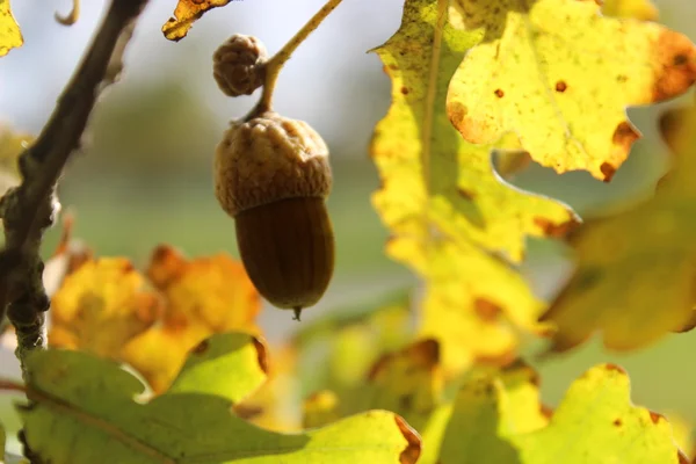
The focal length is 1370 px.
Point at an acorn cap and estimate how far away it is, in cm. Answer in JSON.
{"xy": [269, 162], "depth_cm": 19.1}
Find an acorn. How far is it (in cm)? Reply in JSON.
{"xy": [277, 207], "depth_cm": 19.1}
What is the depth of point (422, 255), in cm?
22.0
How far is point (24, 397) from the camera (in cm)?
16.5
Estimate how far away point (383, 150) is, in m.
0.199
